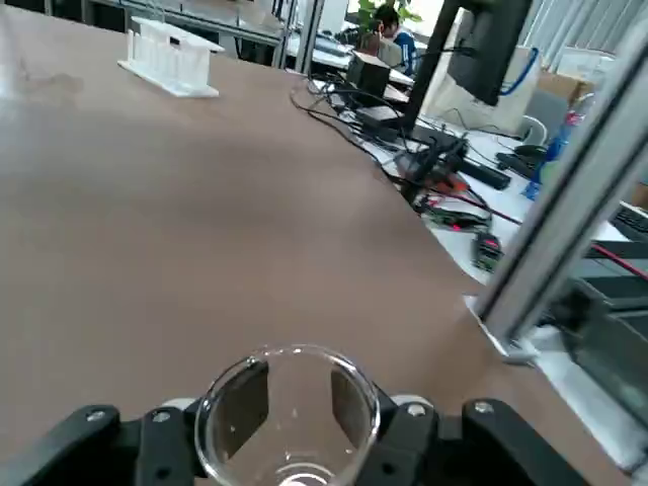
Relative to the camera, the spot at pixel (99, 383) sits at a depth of 224 millimetres.
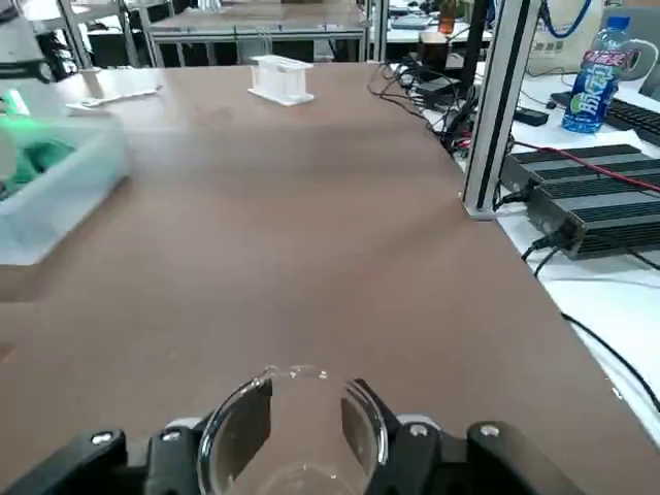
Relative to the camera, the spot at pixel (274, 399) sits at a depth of 340 millimetres.
